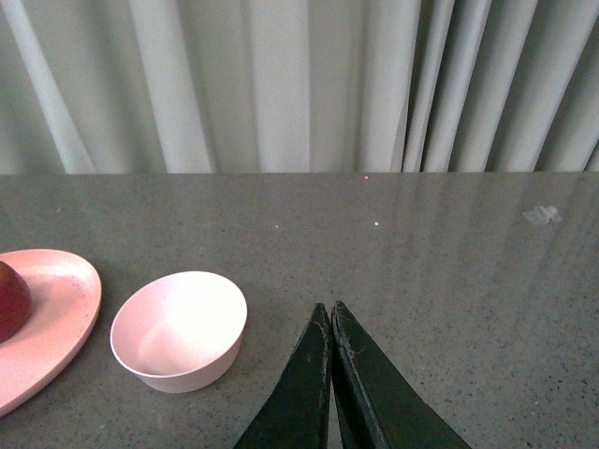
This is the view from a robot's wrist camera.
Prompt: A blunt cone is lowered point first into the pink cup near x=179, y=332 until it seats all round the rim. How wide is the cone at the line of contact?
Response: 11.1 centimetres

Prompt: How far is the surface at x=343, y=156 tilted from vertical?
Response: 3°

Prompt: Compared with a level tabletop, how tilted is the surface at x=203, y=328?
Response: 5°

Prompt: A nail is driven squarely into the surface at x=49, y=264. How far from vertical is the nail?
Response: 40°

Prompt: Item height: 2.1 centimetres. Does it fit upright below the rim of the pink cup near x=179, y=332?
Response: yes

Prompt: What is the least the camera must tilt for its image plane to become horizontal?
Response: 58°

